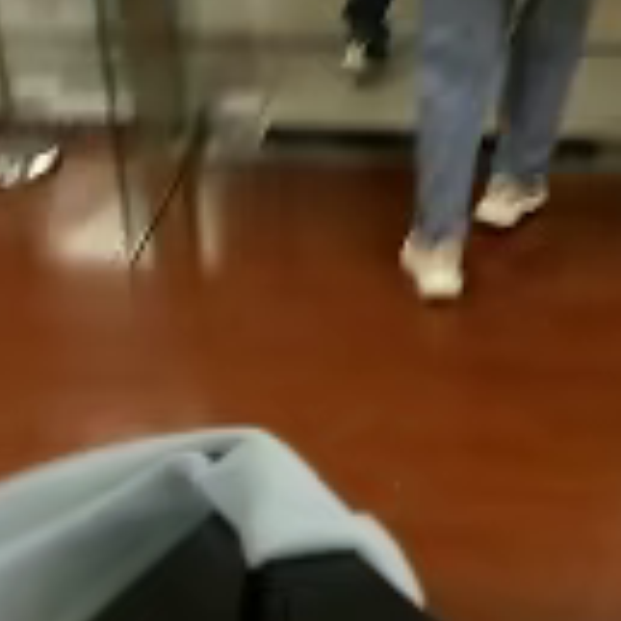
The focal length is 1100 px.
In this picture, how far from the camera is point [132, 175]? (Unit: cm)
311.2 cm.
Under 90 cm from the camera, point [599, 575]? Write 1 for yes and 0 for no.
0
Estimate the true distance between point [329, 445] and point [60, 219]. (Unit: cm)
125.7 cm.
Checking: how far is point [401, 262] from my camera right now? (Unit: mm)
2896 mm.
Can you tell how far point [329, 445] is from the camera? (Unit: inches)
93.2 in.
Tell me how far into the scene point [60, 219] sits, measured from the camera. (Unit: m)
3.189 m.
